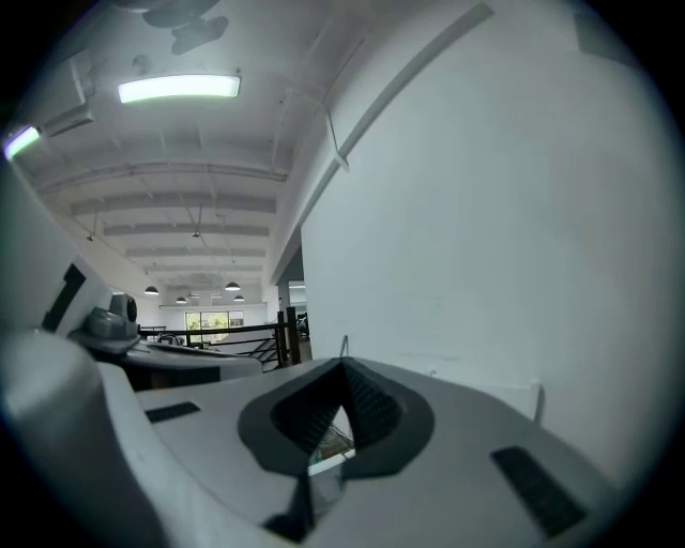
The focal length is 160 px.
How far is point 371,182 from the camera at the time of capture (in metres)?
0.748

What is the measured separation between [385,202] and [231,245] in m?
5.411

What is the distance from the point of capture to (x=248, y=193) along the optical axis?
2842 millimetres

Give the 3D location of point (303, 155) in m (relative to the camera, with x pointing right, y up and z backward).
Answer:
(-0.489, 1.459, -1.665)

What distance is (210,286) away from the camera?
4.855 metres

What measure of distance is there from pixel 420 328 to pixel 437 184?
1.642 feet

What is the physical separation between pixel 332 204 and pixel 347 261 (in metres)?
0.482

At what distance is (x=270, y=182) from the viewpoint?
2.694m

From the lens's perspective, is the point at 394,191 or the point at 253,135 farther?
the point at 253,135

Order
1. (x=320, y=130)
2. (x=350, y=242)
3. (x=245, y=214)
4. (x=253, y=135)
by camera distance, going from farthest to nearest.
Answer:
(x=245, y=214)
(x=253, y=135)
(x=320, y=130)
(x=350, y=242)

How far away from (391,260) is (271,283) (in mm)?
4404

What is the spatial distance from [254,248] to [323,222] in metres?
4.752

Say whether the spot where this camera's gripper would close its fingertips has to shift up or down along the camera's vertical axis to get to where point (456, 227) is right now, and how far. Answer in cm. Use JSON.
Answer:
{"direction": "up", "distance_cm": 19.9}

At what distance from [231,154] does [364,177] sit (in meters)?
2.293

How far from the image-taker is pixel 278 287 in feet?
15.003

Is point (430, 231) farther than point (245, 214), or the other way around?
point (245, 214)

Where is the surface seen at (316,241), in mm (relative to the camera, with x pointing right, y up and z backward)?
(-241, 304, -1389)

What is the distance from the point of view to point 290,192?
2150 mm

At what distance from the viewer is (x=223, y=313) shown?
15.752ft

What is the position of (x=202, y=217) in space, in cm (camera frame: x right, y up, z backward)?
(-343.0, 141.9, -307.3)

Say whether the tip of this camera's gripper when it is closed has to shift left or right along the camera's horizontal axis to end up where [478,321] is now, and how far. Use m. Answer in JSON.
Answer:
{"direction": "right", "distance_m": 0.379}

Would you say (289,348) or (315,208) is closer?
(315,208)

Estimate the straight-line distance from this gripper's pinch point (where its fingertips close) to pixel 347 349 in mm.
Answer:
938

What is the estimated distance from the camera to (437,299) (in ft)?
1.570

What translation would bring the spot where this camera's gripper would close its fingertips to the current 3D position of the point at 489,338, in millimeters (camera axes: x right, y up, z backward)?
(397, -115, -223)

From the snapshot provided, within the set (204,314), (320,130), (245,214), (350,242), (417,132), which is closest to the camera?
(417,132)

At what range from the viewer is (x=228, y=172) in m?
1.976
